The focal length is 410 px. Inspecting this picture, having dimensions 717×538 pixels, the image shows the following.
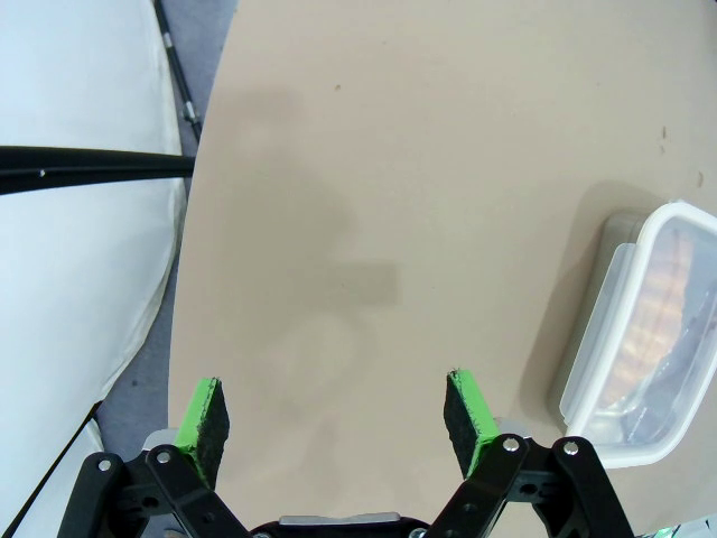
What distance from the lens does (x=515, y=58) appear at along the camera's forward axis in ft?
0.736

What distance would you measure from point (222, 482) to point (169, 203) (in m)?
0.937

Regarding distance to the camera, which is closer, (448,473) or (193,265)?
(193,265)

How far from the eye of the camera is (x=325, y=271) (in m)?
0.256

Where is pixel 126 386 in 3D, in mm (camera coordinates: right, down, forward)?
(-810, 388, 1222)

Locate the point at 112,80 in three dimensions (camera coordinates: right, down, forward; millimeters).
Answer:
(-572, -453, 748)

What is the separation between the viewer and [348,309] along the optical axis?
0.263 m

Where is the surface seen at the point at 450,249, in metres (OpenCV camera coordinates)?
(0.059, -0.016, 0.255)

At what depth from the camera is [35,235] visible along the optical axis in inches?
22.94

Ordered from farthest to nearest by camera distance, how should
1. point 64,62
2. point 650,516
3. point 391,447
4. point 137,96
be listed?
point 137,96 → point 64,62 → point 650,516 → point 391,447

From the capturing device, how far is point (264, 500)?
306 millimetres

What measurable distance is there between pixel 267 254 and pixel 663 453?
13.52 inches

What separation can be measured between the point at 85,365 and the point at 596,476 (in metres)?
1.196

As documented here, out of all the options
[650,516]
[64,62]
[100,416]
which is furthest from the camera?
[100,416]

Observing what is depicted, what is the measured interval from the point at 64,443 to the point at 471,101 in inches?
52.09

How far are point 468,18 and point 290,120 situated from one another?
0.435ft

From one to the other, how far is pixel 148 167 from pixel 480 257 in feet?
1.823

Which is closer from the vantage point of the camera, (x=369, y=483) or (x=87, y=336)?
(x=369, y=483)

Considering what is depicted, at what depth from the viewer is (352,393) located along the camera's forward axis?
279 mm

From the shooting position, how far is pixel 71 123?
2.027ft

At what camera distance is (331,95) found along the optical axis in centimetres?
22.9

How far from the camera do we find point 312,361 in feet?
0.892
